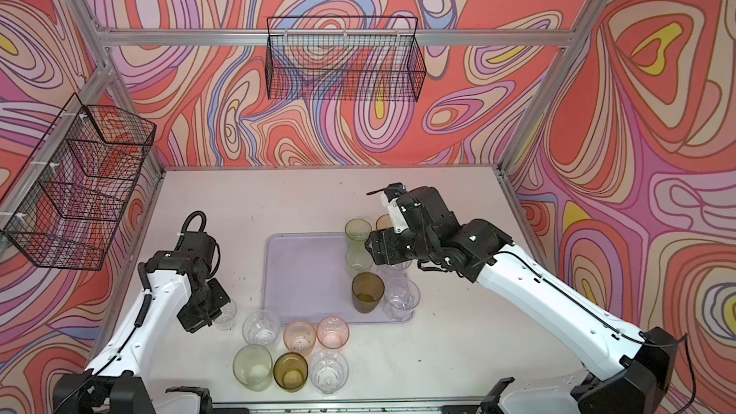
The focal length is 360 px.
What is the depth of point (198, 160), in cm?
124.3
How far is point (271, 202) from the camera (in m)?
1.124
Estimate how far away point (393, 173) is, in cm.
121.9
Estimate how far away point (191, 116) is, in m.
1.113
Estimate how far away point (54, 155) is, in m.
0.726
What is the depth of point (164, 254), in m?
0.598
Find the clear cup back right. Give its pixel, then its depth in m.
(391, 271), 0.967 m
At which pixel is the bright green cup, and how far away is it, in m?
(359, 229), 0.979 m
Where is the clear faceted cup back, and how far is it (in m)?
(403, 299), 0.922 m
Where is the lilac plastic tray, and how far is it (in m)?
(306, 276), 0.963 m
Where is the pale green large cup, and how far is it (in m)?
(252, 366), 0.832 m
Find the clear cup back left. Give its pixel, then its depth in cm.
(262, 326), 86.9 cm
